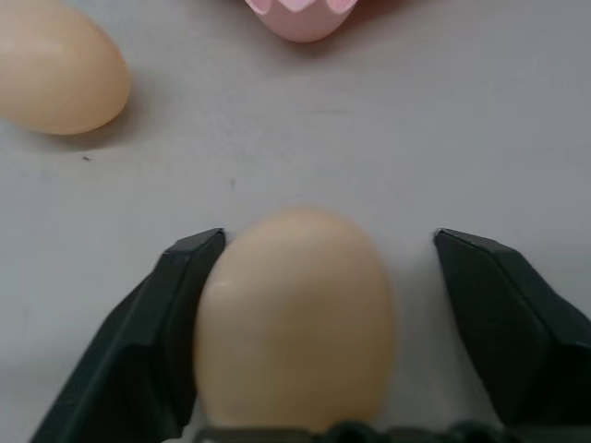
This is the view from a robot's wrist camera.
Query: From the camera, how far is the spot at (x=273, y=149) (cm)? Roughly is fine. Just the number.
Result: 11
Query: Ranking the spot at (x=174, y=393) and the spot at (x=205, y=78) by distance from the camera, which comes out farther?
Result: spot at (x=205, y=78)
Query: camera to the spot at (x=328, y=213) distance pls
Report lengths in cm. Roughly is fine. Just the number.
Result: 9
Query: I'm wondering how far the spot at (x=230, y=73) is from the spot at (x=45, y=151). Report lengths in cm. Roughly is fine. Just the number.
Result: 7
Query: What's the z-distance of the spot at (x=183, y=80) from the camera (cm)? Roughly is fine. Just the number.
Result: 13
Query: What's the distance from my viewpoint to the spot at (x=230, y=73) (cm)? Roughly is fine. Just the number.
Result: 13
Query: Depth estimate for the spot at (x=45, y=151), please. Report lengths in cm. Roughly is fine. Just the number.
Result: 11
